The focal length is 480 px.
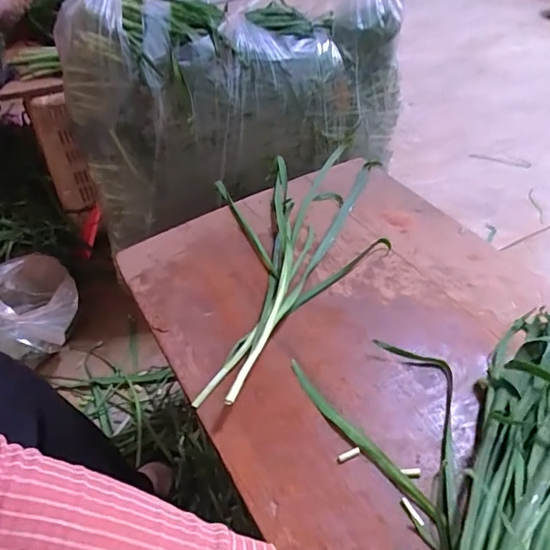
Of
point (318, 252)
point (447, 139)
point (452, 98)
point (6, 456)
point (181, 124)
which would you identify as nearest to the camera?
point (6, 456)

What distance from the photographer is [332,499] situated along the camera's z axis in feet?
1.423

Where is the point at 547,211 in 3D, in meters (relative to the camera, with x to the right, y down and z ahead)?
(0.680, -0.161, 1.243)

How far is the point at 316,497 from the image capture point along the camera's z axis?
43.6 centimetres

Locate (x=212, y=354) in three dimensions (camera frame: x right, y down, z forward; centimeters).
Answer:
(-7.0, 8.7, 53.6)

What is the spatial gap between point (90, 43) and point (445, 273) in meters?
0.635

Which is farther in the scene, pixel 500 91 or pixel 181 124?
pixel 500 91

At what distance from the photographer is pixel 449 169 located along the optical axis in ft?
4.542

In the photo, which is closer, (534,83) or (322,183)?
(322,183)

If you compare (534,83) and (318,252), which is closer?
(318,252)

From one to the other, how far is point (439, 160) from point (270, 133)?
755mm

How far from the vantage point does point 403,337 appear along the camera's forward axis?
1.774 ft

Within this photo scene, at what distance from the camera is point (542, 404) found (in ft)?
1.401

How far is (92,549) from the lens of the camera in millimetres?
248

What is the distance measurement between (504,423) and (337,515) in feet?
0.526

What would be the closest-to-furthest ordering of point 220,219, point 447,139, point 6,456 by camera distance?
point 6,456 → point 220,219 → point 447,139

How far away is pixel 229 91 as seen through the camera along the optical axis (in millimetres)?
781

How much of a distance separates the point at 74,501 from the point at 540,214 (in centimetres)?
126.8

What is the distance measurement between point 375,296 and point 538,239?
2.563ft

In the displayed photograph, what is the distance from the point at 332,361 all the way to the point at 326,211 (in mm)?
254

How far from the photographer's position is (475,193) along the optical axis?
1301mm

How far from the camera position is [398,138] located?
148.2 centimetres

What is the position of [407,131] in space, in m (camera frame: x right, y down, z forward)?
(0.411, -0.447, 1.511)
